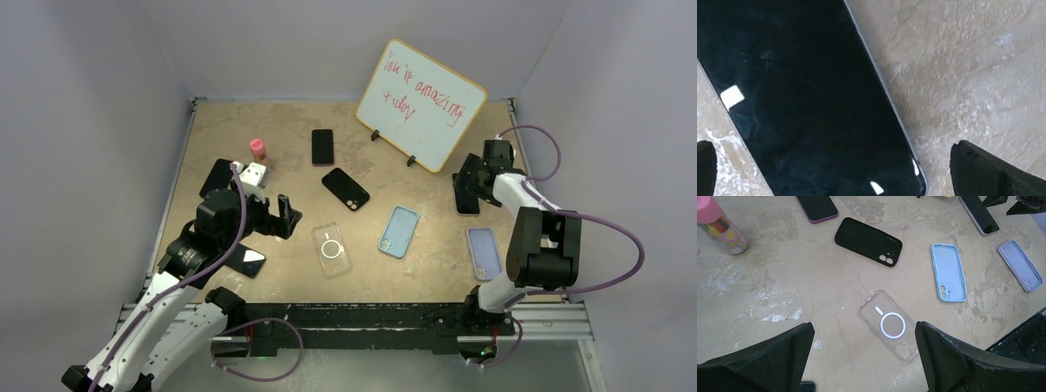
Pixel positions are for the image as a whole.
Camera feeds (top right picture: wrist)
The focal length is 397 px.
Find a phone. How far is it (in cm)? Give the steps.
Position in the image: (790, 66)
Opposite edges: (727, 112), (863, 44)
Span in the image = sqrt((863 - 727)^2 + (112 - 44)^2) = 152 px
Physical span: about 7.2 cm
Distance from the camera = focal length * physical span / span in the image = 397 * 7.2 / 152 = 18.8 cm
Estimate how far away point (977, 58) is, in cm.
17.6
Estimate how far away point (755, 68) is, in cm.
18.0
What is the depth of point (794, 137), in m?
0.188
